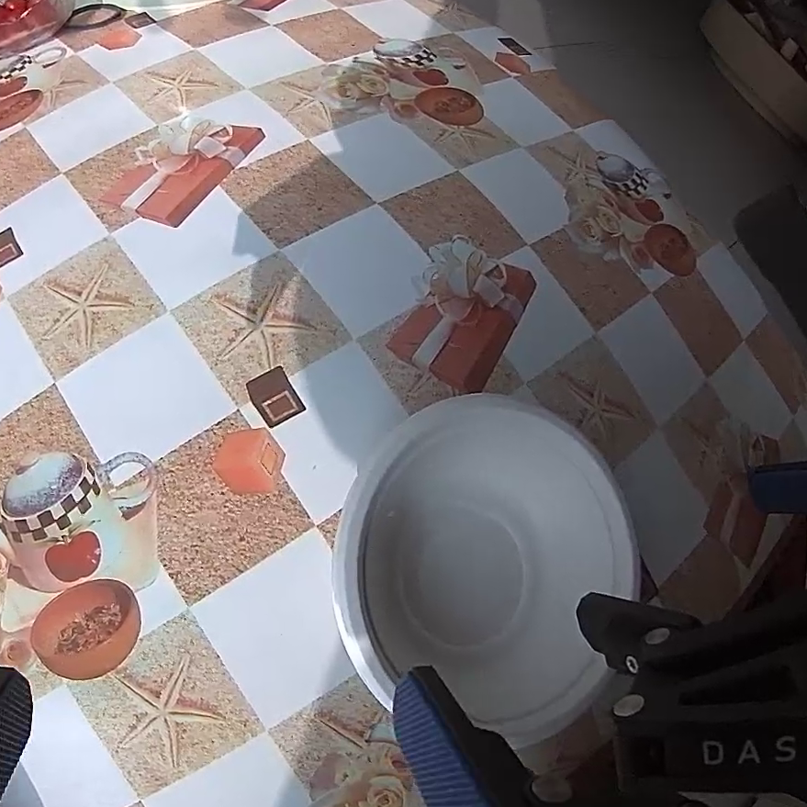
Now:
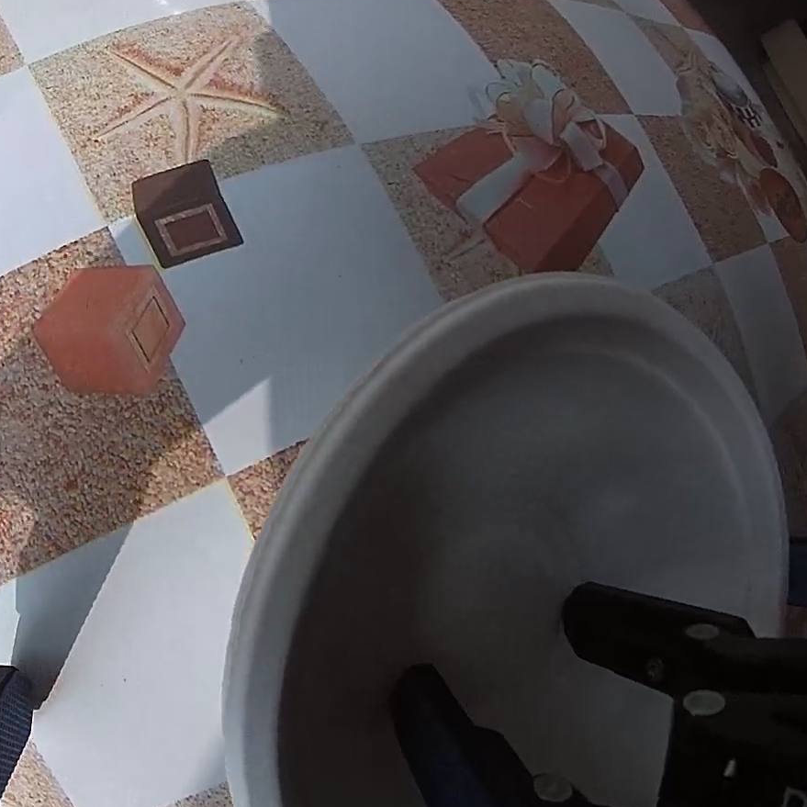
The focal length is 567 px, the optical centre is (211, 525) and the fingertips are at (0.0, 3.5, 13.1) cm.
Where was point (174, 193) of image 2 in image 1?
[268, 387]
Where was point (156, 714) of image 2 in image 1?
[296, 652]
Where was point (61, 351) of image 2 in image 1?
[227, 475]
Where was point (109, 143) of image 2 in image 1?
[229, 361]
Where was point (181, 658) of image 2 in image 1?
[305, 619]
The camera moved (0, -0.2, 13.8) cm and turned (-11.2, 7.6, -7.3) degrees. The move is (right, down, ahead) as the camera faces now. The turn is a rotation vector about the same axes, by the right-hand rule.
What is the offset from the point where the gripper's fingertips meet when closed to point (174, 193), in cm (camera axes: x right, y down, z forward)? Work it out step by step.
In image 1: (268, 387)
Lens distortion: too large to triangulate
Estimated depth ~ 12.6 cm
Right of the camera ~ -0.9 cm
Down from the camera ~ -8.5 cm
Offset = (right, down, depth) - fingertips = (-0.9, -8.5, 12.6) - (0.0, 3.5, 13.1) = (-0.9, -12.0, -0.5) cm
Between the fingers? no
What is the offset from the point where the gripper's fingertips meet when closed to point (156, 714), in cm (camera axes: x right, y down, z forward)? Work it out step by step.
In image 1: (296, 652)
Lens distortion: too large to triangulate
Estimated depth ~ 13.2 cm
Right of the camera ~ -1.3 cm
Down from the camera ~ 4.6 cm
Offset = (right, down, depth) - fingertips = (-1.3, 4.6, 13.2) - (0.0, 3.5, 13.1) = (-1.3, 1.1, 0.1) cm
Between the fingers? maybe
